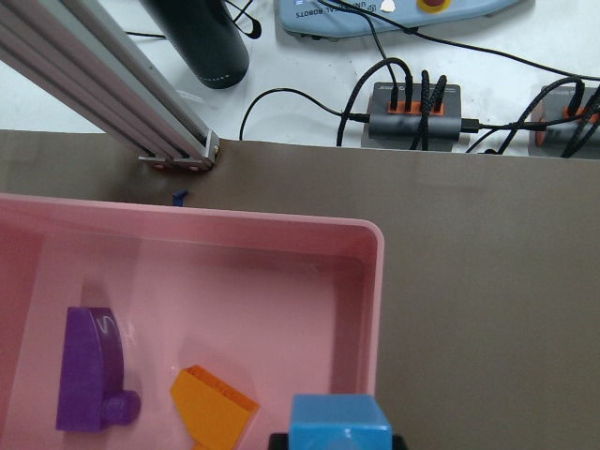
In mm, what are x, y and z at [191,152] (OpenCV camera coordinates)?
(-91, -59, 360)

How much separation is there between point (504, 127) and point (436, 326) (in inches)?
9.07

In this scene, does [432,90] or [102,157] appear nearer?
[102,157]

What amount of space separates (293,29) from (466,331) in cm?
38.4

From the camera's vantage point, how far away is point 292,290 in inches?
14.30

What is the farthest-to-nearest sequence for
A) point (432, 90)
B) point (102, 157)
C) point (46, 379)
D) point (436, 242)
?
point (432, 90) → point (102, 157) → point (46, 379) → point (436, 242)

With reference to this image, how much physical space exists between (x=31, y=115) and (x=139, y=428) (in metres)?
0.439

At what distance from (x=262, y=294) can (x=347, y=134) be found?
0.223 metres

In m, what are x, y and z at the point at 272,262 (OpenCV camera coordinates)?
(-0.025, 0.034, 0.370)

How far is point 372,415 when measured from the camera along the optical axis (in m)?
0.145

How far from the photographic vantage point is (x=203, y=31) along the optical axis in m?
0.434

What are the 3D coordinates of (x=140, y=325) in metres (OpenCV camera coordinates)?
(-0.140, 0.089, 0.378)

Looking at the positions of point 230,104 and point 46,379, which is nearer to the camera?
point 46,379

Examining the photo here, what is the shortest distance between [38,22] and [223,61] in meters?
0.307

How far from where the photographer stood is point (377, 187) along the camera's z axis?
0.371 metres

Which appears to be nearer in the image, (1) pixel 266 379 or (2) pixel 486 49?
(1) pixel 266 379

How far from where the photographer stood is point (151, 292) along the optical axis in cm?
38.2

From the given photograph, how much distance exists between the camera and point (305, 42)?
1.748 feet

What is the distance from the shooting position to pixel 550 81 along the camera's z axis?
473 millimetres

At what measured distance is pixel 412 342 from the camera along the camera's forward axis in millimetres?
342

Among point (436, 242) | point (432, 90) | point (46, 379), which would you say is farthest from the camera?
point (432, 90)

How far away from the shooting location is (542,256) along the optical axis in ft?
1.116

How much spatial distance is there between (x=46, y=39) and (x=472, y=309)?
0.331m
